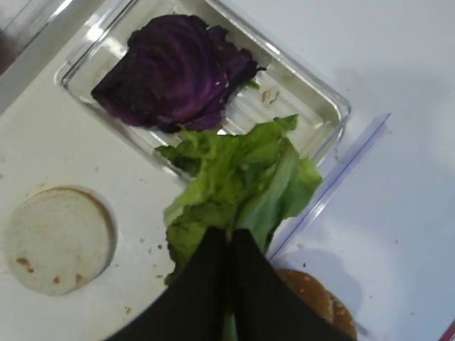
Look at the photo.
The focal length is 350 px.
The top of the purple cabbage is 4.4 cm above the table.
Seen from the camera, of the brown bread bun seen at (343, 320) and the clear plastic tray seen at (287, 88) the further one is the clear plastic tray.
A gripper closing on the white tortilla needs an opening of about 9.6 cm.
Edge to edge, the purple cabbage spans 10.4 cm.
